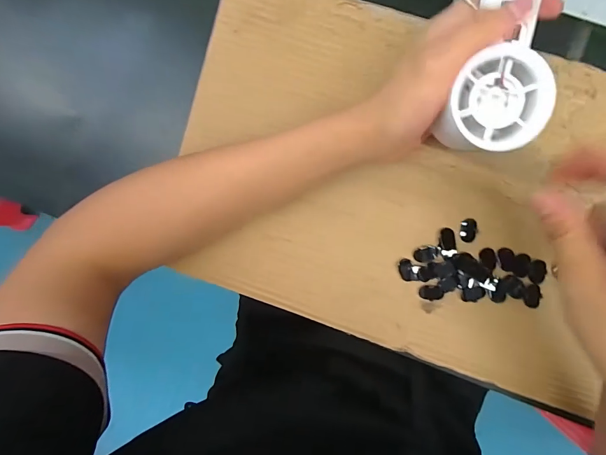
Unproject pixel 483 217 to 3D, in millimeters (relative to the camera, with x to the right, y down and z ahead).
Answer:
(150, -8, 297)

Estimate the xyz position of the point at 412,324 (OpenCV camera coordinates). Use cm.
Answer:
(9.6, 8.5, 30.9)

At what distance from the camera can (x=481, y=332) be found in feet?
0.996

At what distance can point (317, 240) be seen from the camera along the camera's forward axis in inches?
12.11

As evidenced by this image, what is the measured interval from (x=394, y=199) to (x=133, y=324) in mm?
269

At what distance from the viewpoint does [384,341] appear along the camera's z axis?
311 millimetres

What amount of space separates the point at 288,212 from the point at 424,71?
5.88 inches

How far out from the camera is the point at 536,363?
30.5 cm

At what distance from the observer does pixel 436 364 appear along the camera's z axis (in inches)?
12.16

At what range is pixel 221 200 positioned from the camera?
297 mm

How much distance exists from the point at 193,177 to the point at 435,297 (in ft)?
0.726

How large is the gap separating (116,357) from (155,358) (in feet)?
0.160

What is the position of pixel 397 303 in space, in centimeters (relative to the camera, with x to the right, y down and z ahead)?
(8.2, 6.6, 31.0)

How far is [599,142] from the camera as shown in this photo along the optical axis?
286 millimetres

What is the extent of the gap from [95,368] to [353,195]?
220mm

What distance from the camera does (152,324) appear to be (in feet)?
1.194

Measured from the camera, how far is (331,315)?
1.021 feet

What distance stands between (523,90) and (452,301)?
17.1cm

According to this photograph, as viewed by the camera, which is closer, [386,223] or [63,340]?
[63,340]

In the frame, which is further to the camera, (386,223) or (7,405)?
(386,223)

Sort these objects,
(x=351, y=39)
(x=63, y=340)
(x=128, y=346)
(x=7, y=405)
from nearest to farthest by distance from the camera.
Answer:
(x=7, y=405) → (x=63, y=340) → (x=351, y=39) → (x=128, y=346)

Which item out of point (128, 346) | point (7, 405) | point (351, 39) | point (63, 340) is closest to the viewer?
point (7, 405)

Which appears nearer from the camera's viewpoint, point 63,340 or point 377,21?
point 63,340
